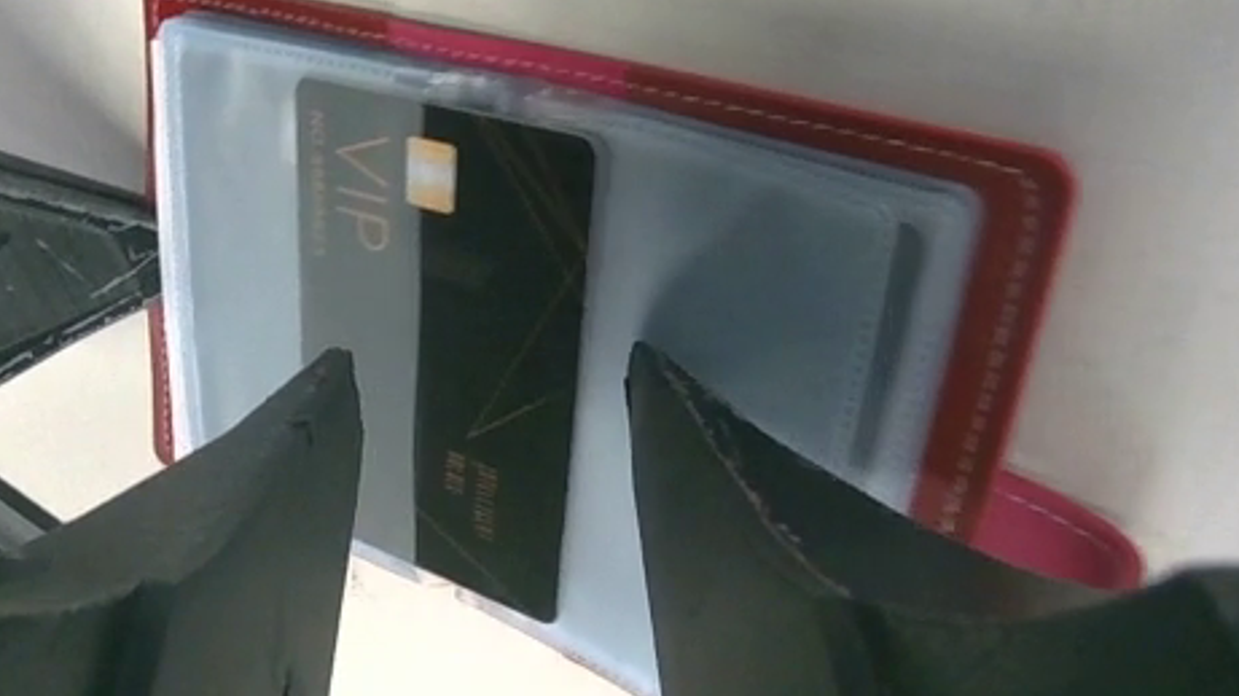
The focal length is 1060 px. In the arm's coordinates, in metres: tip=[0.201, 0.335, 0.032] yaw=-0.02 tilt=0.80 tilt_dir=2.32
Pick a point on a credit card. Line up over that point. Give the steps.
Credit card: pixel (452, 345)
Spot straight below the gripper: (558, 320)
Offset right in the picture ≈ -0.021 m
Offset up in the picture ≈ -0.009 m
Picture right, in the arm's axes = (cos(yaw), sin(yaw)) = (cos(-0.02), sin(-0.02)) = (1.000, -0.020)
Picture up, in the arm's axes = (-sin(yaw), cos(yaw)) = (0.020, 1.000)
Move = offset right × picture right + offset up × picture up = -0.021 × (1.000, -0.020) + (-0.009) × (0.020, 1.000) = (-0.021, -0.009) m
Target = tip + move = (0.201, 0.335) + (-0.021, -0.009) = (0.180, 0.326) m
Length of the move = √((-0.021)² + (-0.009)²) = 0.023 m
Lined up to begin with (within 0.02 m)? 0.023 ≥ 0.02, so no
